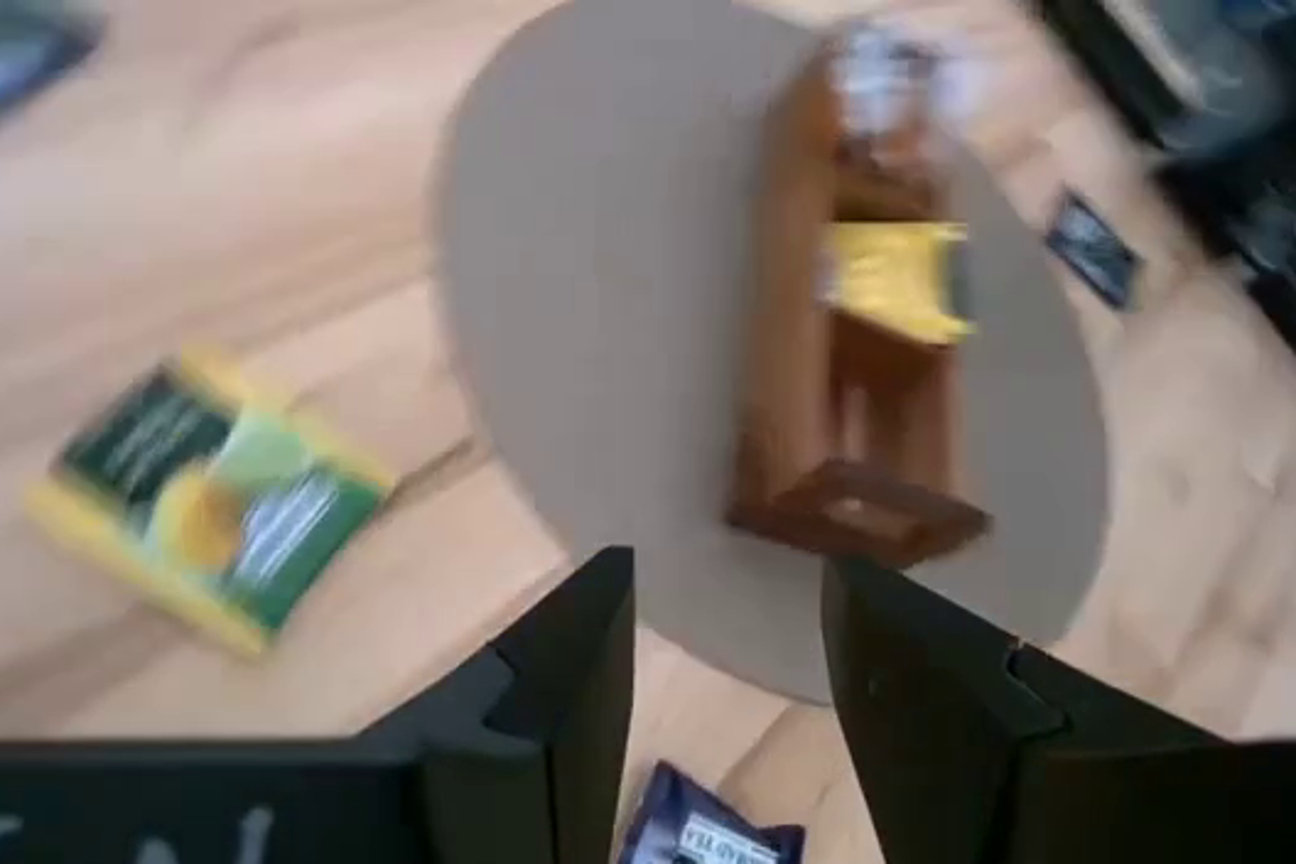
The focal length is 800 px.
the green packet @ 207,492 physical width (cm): 7.6
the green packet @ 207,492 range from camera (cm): 23.0
